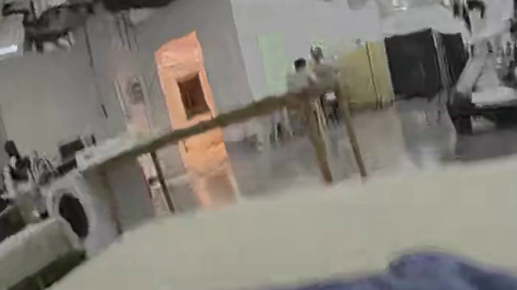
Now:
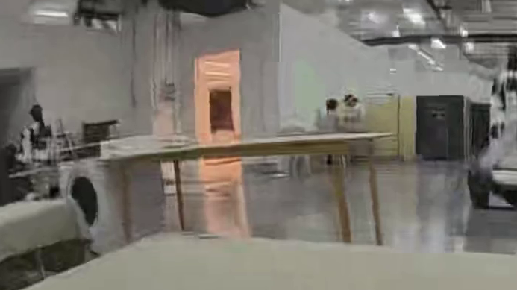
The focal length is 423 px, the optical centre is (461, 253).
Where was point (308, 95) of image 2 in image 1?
[275, 60]
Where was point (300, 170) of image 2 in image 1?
[281, 135]
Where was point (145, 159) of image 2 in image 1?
[123, 159]
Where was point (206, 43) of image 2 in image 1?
[161, 34]
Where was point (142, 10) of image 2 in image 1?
[91, 20]
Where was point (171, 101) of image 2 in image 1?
[140, 101]
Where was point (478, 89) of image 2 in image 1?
[445, 19]
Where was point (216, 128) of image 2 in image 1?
[191, 115]
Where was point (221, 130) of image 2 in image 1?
[196, 115]
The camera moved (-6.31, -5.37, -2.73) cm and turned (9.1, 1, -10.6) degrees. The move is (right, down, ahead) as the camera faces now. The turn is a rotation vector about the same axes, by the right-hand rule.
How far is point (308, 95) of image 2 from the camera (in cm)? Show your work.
Same point in image 1: (275, 60)
Lens distortion: too large to triangulate
Depth by eye ≈ 720.3 cm
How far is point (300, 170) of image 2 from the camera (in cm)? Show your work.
Same point in image 1: (281, 135)
Lens distortion: too large to triangulate
Depth by eye ≈ 692.8 cm
